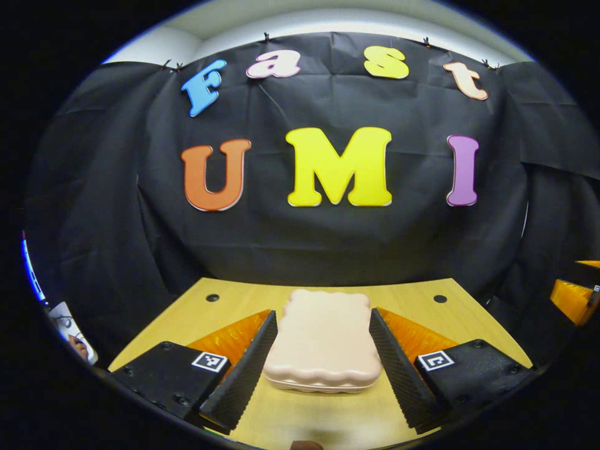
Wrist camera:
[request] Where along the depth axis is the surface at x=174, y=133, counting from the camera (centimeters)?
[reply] The depth is 67.5 centimeters.
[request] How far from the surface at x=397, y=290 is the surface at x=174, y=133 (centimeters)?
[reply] They're about 117.9 centimeters apart.
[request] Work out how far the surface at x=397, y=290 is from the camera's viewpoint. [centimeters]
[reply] It's 62.4 centimeters away.
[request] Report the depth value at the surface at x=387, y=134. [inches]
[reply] It's 21.7 inches away.
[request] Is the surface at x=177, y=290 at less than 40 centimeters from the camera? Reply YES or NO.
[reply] NO
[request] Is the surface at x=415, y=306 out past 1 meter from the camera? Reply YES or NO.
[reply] NO
